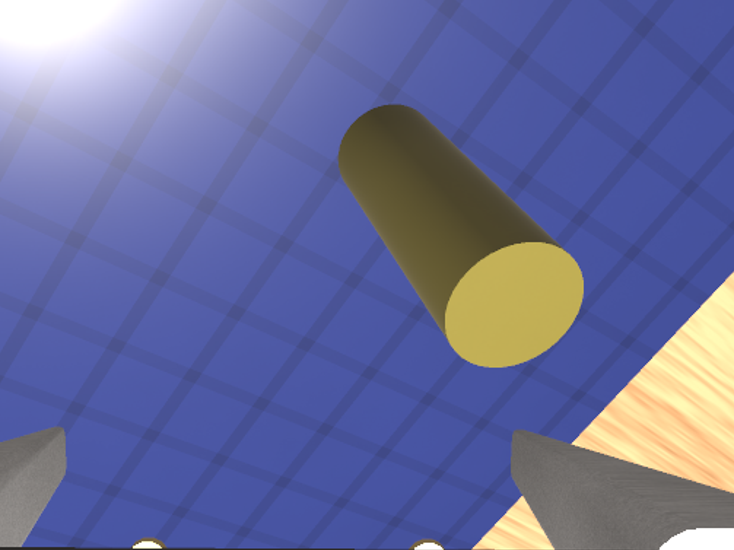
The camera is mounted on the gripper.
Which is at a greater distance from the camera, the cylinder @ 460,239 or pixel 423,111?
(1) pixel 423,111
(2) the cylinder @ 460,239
1
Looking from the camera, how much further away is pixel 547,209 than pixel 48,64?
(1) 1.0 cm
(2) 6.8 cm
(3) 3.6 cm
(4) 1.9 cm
2
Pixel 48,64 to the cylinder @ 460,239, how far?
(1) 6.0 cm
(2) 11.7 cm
2
